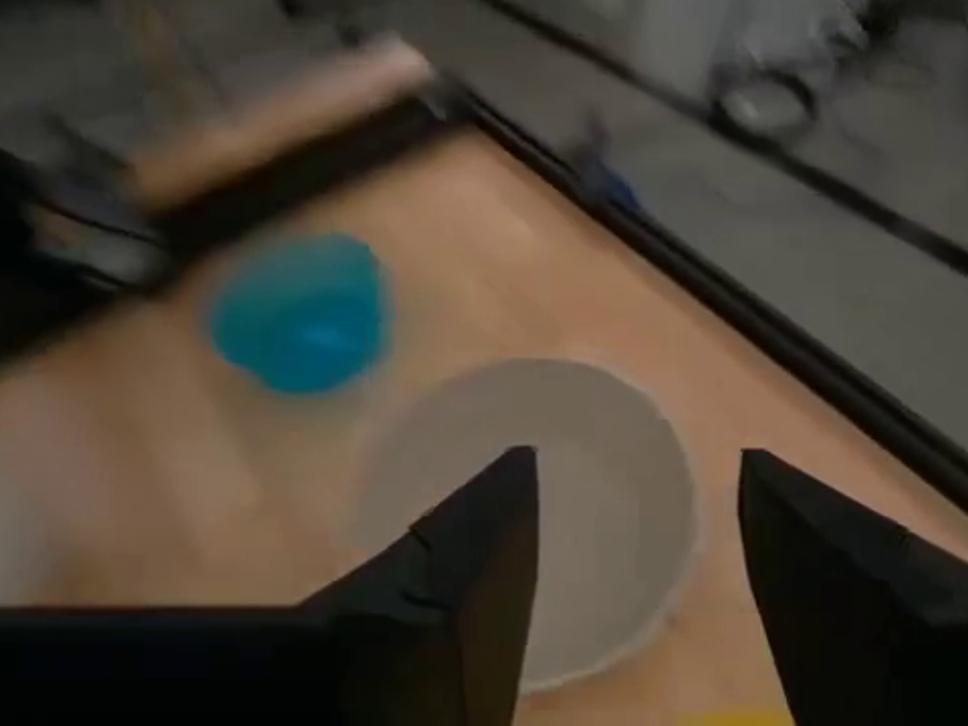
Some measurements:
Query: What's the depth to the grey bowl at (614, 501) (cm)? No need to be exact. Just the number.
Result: 37
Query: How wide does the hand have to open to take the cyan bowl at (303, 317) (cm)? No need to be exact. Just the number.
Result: 11
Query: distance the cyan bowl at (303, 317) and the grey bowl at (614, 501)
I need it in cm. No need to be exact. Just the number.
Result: 23
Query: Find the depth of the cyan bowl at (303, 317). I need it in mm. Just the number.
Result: 427
